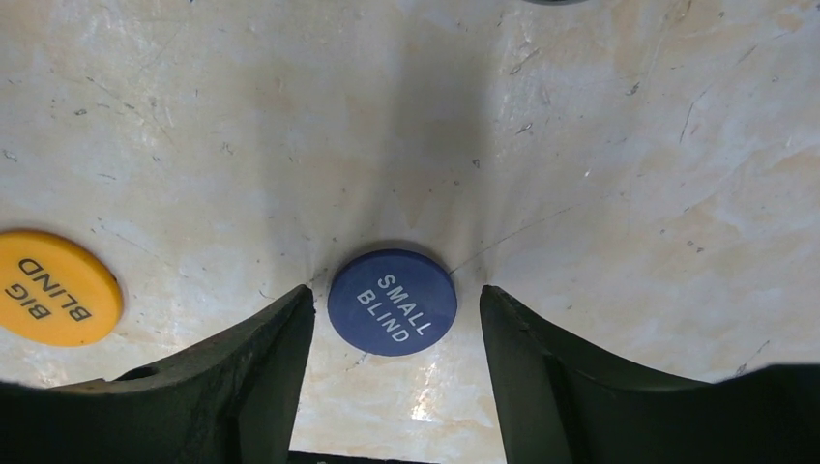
Which direction and how far sideways to align the fingertips with the yellow BIG BLIND token at (61, 295)? Use a full sentence.
Relative to the jaws, the side-to-side position of the yellow BIG BLIND token at (61, 295) is 120 millimeters to the left.

How far is it from the fingertips to the round blue SMALL BLIND token at (391, 300)? Reply in plain English.
Distance from the fingertips to the round blue SMALL BLIND token at (391, 300): 4 millimeters.

